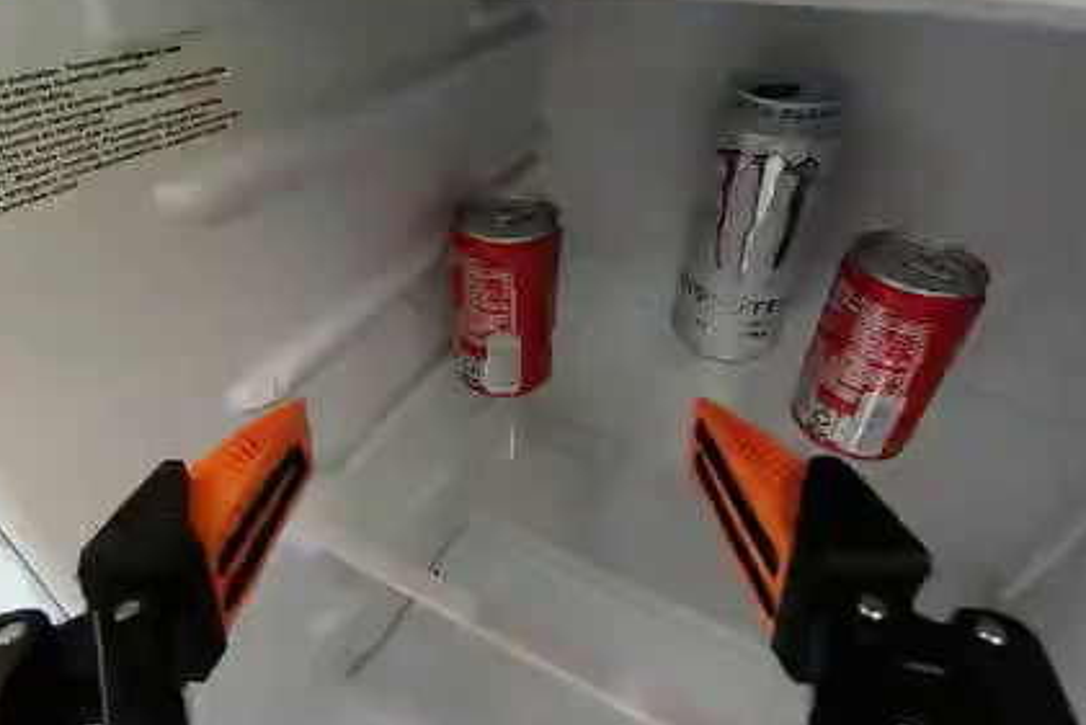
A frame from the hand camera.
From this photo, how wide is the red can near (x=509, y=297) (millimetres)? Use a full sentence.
In reality, the red can near (x=509, y=297) is 53 mm wide.
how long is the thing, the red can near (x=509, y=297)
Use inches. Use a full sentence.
The object referred to as the red can near (x=509, y=297) is roughly 4.2 in long.
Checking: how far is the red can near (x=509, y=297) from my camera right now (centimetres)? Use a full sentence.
Measured from the camera, the red can near (x=509, y=297) is 30.5 cm away.
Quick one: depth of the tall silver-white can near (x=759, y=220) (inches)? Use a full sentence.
The distance between the lens and the tall silver-white can near (x=759, y=220) is 12.2 in.
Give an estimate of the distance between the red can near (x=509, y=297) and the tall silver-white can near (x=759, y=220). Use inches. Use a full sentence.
The vector from the red can near (x=509, y=297) to the tall silver-white can near (x=759, y=220) has a length of 5.2 in.
